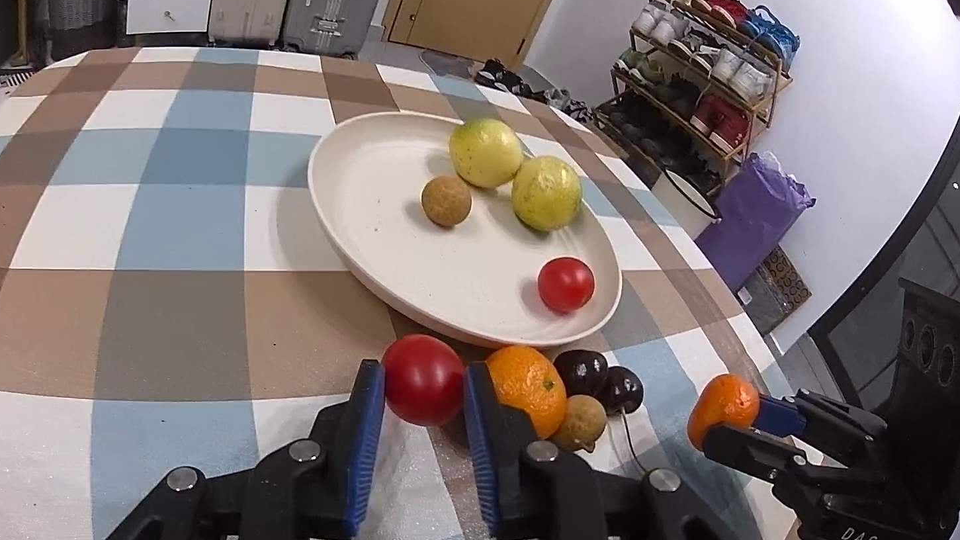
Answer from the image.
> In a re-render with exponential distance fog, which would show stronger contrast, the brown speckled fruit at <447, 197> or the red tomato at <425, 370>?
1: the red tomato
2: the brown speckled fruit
1: the red tomato
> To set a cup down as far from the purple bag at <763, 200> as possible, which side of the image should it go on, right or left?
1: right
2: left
2: left
